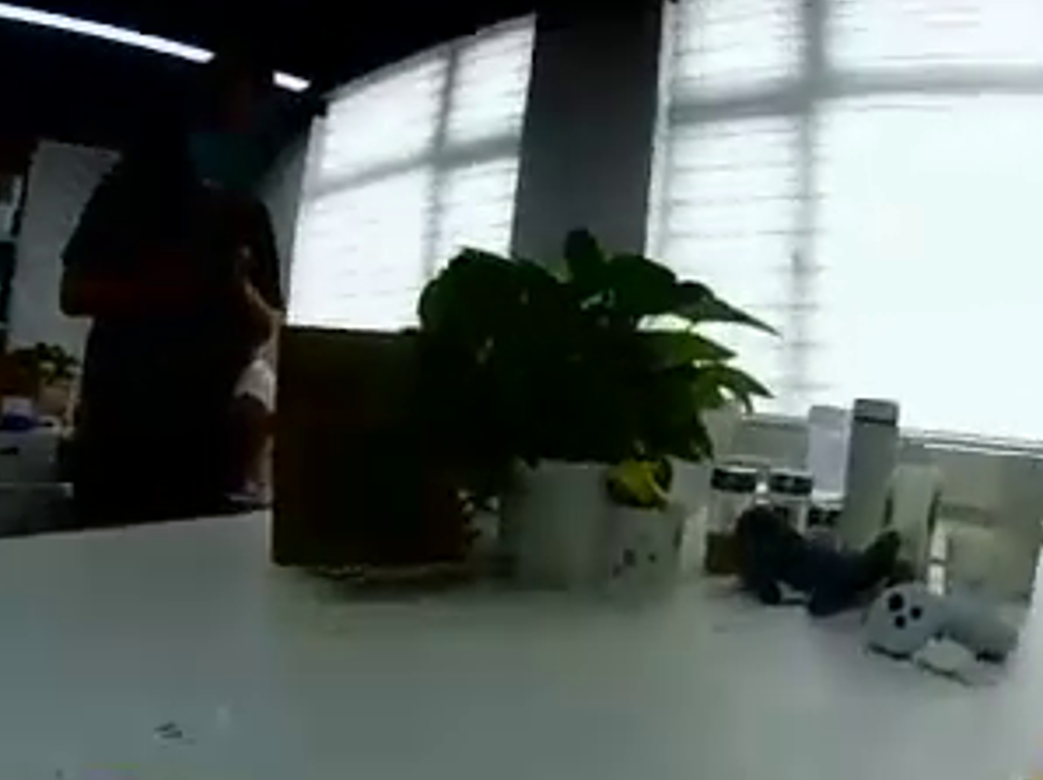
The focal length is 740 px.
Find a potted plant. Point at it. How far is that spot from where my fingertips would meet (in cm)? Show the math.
Where the fingertips would meet: at (599, 758), depth: about 12.4 cm
Potted plant: at (575, 376), depth: about 72.7 cm
Forward = object depth - fingertip depth = 72.7 - 12.4 = 60.3 cm
Right of the fingertips: about -3.5 cm
Down from the fingertips: about -14.8 cm
Total distance = sqrt(forward^2 + right^2 + down^2) = sqrt(60.3^2 + (-3.5)^2 + (-14.8)^2) = 62.2 cm
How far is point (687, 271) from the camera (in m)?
2.513
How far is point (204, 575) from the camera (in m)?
0.648
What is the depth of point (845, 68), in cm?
213.2
